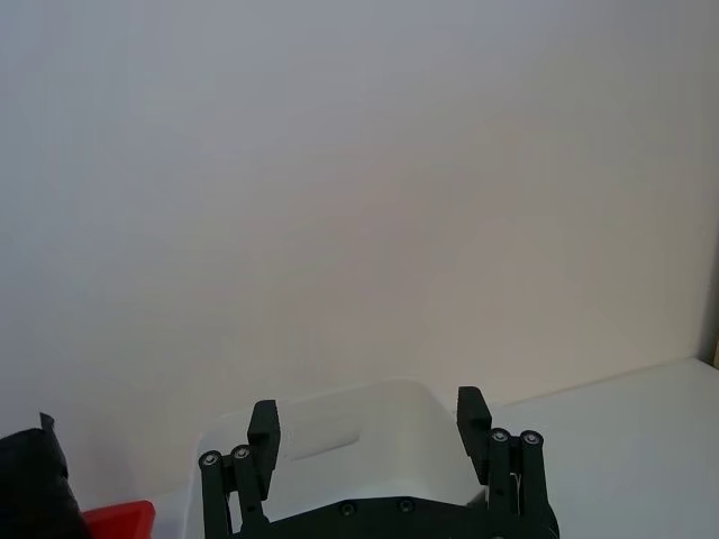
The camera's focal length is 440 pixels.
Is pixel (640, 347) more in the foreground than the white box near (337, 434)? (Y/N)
N

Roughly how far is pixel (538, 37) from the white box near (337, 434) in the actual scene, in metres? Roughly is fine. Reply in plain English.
0.40 m

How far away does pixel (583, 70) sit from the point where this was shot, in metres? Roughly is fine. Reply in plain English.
The camera is 0.41 m from pixel (583, 70).

